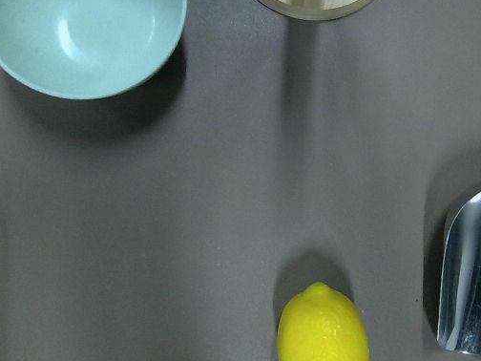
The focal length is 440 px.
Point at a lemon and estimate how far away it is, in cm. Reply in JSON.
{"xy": [322, 343], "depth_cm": 28.9}
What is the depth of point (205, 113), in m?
0.350
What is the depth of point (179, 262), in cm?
34.1
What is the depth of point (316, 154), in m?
0.358
